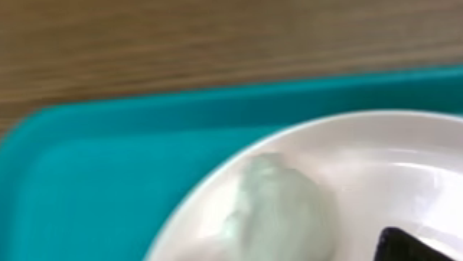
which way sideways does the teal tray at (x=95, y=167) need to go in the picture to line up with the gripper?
right
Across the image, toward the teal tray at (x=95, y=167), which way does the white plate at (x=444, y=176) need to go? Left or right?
left
